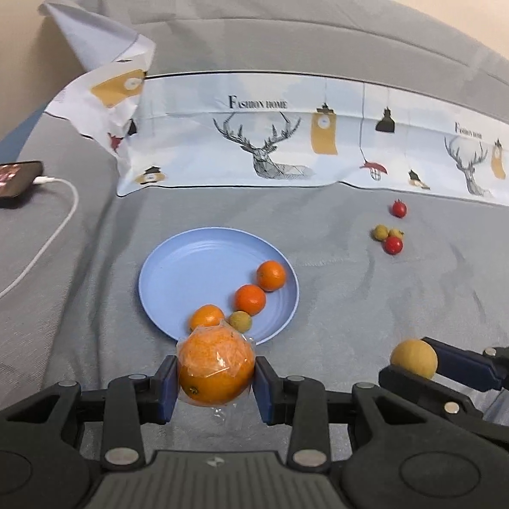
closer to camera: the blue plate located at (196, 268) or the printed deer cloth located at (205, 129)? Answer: It looks like the blue plate is nearer.
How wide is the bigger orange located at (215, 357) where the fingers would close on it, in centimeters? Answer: Close to 3.5 cm.
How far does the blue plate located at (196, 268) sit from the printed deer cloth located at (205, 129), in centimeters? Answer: Roughly 37.4 cm.
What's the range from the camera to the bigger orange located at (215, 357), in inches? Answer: Maybe 5.2 in.
